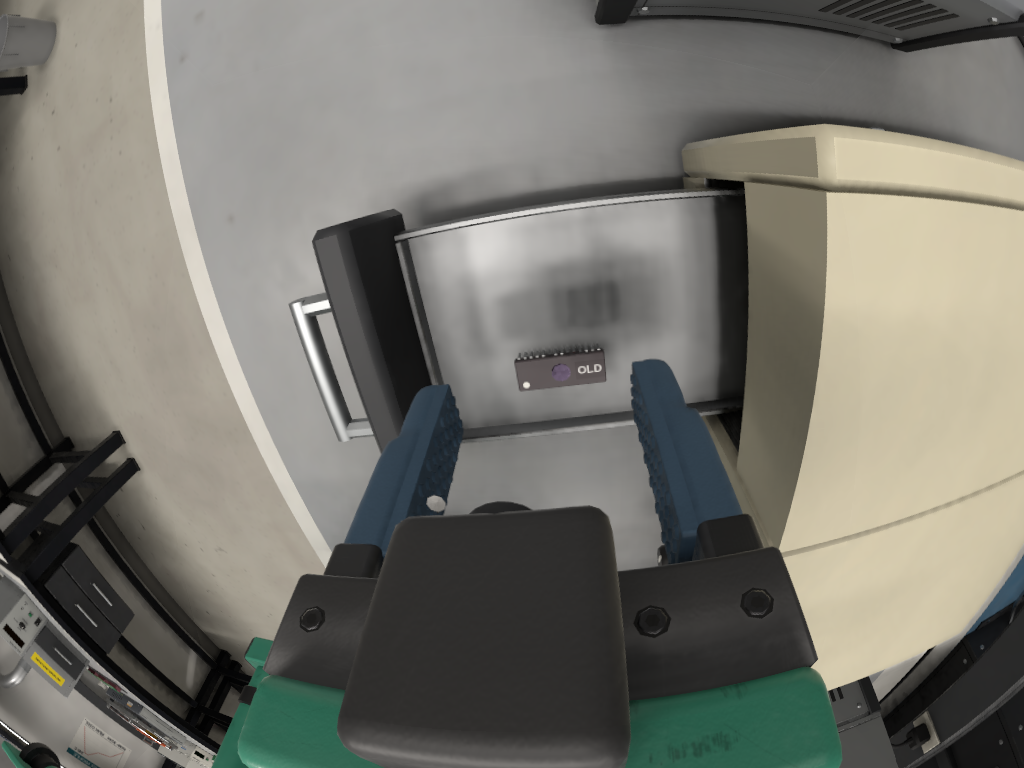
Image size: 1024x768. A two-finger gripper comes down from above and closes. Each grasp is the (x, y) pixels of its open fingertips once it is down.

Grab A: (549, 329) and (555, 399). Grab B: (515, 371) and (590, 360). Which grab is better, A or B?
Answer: A

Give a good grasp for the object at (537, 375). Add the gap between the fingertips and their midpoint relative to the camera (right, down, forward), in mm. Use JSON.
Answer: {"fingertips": [[555, 323], [564, 403]], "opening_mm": 37, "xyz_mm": [20, -8, 186]}

